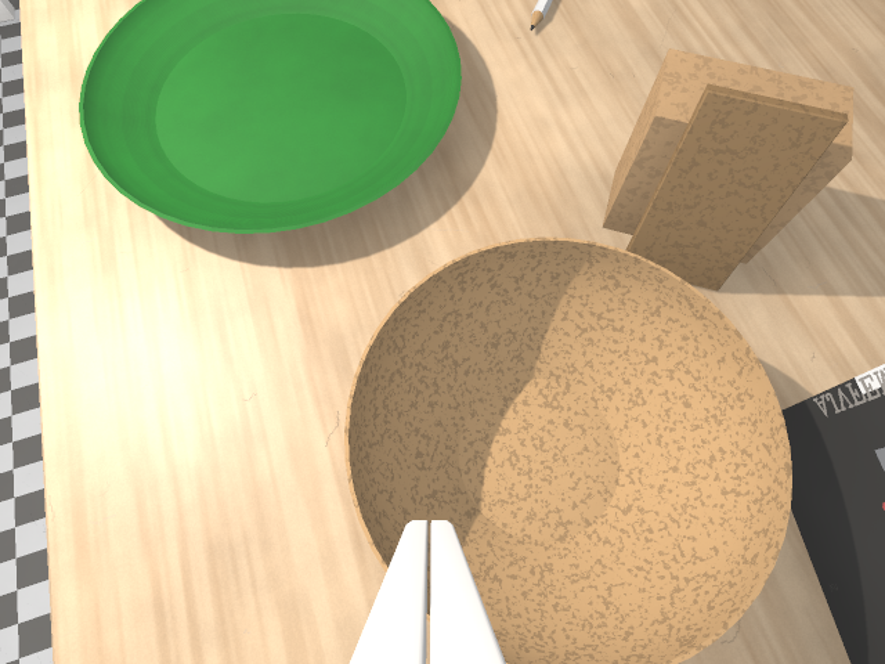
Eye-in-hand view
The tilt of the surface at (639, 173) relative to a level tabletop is 90 degrees.
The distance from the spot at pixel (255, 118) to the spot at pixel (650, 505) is 273 millimeters.
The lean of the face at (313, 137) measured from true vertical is 90 degrees.
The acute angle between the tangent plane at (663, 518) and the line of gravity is 49 degrees.
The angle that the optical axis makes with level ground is 67 degrees.
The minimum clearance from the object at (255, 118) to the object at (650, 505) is 68 millimeters.
